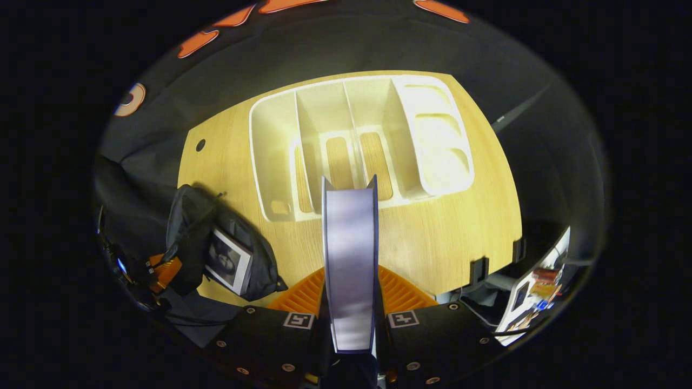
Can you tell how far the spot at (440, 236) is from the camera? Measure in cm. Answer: 34.4 centimetres
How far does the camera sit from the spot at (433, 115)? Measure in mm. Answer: 220 millimetres
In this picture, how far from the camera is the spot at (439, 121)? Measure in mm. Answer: 220 millimetres
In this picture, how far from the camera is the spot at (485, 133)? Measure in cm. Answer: 35.9 centimetres
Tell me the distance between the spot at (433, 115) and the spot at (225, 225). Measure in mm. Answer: 535 millimetres
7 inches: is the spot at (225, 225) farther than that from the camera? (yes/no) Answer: yes
